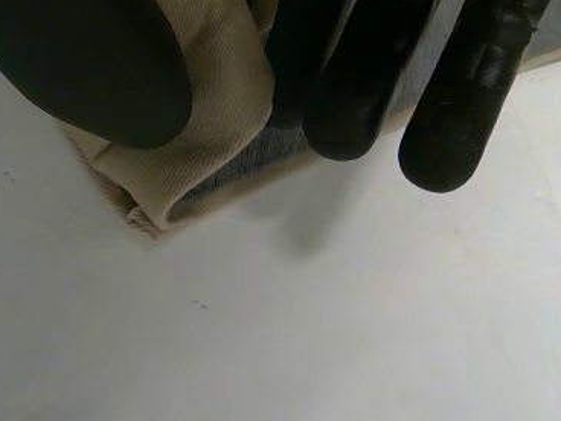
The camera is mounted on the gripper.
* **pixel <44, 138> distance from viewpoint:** 0.124 m
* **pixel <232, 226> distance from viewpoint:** 0.142 m
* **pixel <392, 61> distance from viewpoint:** 0.119 m
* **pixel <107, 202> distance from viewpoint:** 0.128 m
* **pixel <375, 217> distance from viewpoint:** 0.168 m
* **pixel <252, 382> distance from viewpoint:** 0.137 m
